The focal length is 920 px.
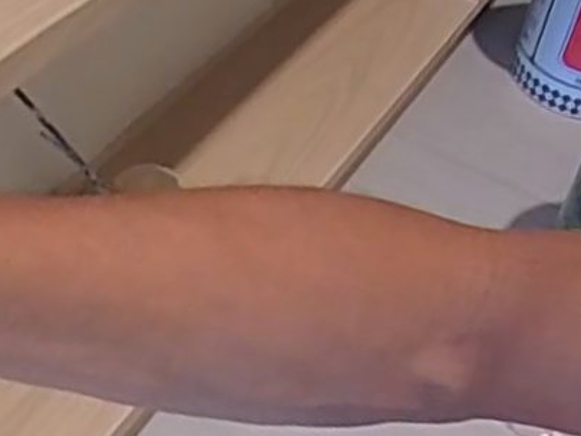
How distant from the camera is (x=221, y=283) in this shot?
28.5 centimetres

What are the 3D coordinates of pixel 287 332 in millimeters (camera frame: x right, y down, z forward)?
(-1, 36, 297)

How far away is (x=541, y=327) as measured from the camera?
0.298 metres

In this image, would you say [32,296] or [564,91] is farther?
[564,91]

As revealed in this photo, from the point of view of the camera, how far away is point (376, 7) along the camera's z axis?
0.988 meters

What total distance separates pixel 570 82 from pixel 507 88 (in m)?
0.088

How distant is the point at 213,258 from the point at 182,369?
37mm

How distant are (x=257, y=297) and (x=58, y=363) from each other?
0.063 metres

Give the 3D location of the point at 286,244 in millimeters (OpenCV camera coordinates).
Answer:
(-1, 8, 297)

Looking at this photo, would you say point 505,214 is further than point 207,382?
Yes

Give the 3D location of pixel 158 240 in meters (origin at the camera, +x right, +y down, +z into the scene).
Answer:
(-0.040, 0.007, 0.280)

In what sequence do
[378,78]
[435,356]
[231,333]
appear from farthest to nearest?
[378,78] > [435,356] > [231,333]

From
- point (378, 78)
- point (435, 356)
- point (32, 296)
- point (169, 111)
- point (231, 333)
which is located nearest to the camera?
point (32, 296)

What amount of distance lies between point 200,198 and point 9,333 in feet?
0.239

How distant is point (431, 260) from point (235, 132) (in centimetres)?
48.7

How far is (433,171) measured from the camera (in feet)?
3.343

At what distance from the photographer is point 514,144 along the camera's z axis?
1.102 meters

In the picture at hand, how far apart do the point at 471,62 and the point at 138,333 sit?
3.183 feet

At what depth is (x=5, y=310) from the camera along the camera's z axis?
0.260 meters

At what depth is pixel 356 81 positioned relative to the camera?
36.17 inches

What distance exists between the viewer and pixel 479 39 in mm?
1192

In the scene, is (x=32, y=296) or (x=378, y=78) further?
(x=378, y=78)

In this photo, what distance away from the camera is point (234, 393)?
0.307m
